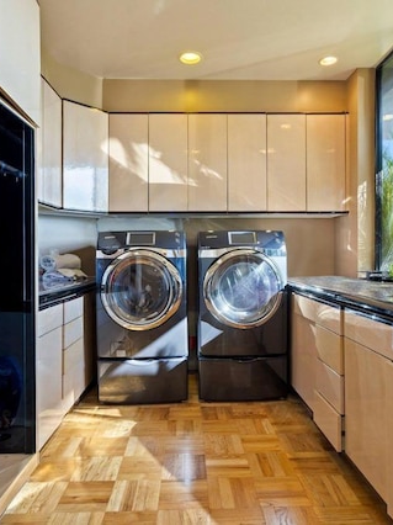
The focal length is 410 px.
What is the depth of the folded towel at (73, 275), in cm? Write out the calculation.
Endpoints: (58, 272), (85, 273)
True size ≈ 18.9 cm
Size in the image = √((85 - 58)² + (273 - 272)²) = 27 px
Depth = focal length × true size / size in the image = 410 × 18.9 / 27 = 287.0 cm
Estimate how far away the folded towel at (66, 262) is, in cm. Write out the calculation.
Endpoints: (54, 261), (81, 261)
True size ≈ 19.6 cm
Size in the image = 81 - 54 = 27 px
Depth = focal length × true size / size in the image = 410 × 19.6 / 27 = 297.6 cm
